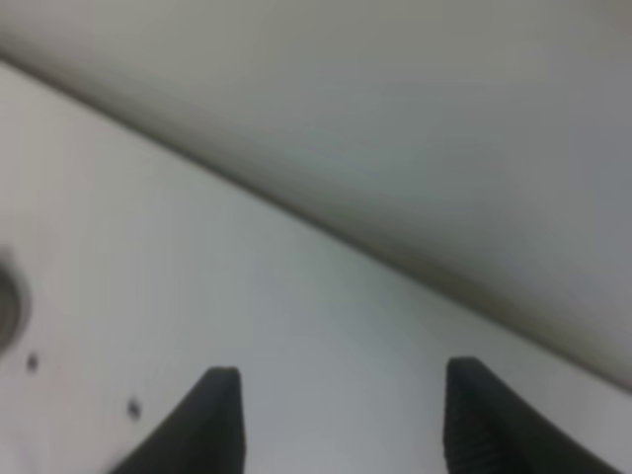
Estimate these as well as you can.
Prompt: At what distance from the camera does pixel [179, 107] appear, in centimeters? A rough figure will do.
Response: 53 cm.

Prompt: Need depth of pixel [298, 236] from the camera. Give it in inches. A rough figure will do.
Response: 20 in.

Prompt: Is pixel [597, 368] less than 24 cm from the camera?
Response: No.

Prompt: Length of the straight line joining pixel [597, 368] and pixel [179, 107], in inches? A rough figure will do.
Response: 17 in.

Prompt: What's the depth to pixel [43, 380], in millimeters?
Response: 415 mm.

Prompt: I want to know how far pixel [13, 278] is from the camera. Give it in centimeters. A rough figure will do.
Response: 43 cm.

